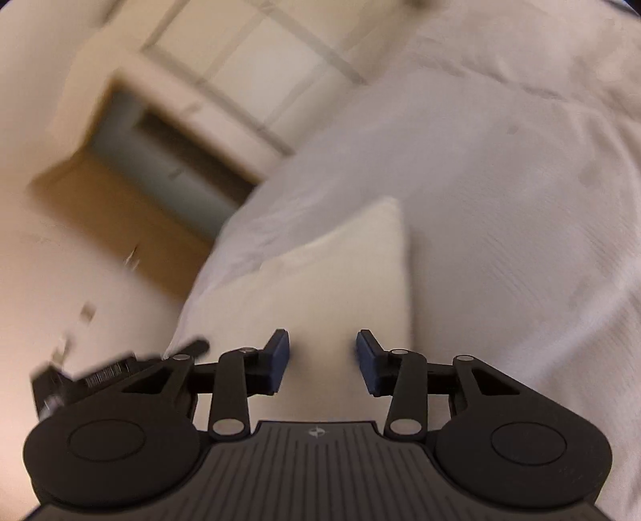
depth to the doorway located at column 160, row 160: 2853 mm.
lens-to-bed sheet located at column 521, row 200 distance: 188 mm.
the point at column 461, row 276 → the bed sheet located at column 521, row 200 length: 79 mm.
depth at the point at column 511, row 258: 170 mm.
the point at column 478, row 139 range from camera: 306 mm.
